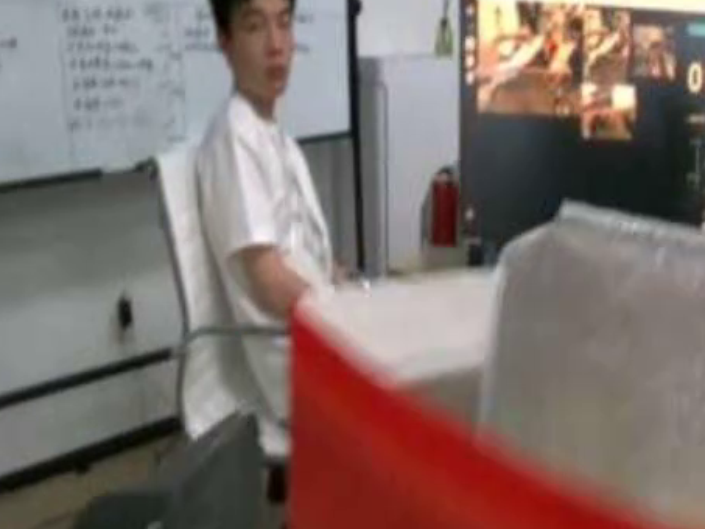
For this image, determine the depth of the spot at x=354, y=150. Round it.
121 in or so.
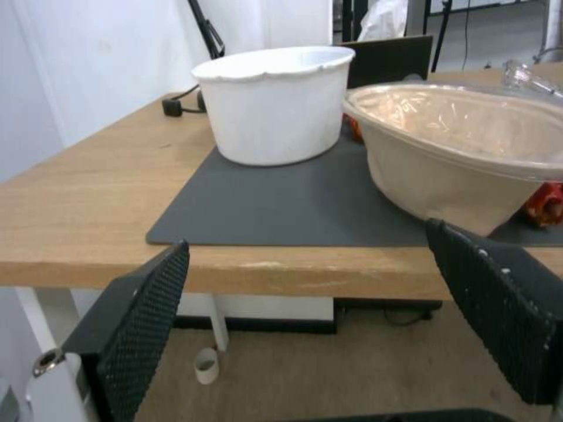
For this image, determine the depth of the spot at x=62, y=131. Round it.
37 in or so.
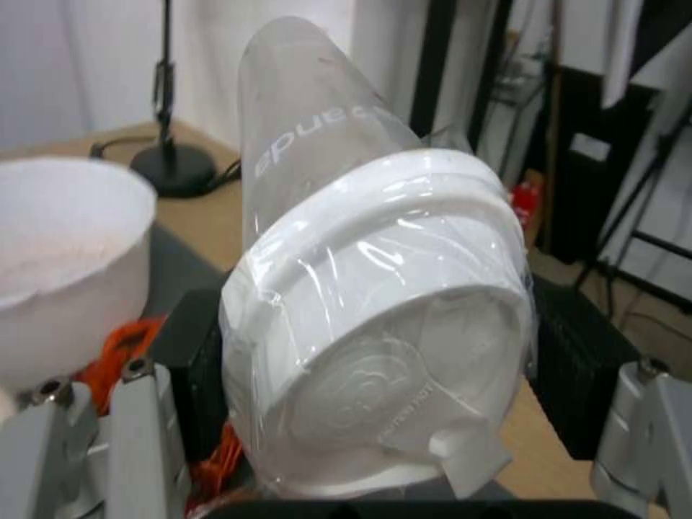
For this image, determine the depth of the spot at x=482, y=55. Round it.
40 in or so.
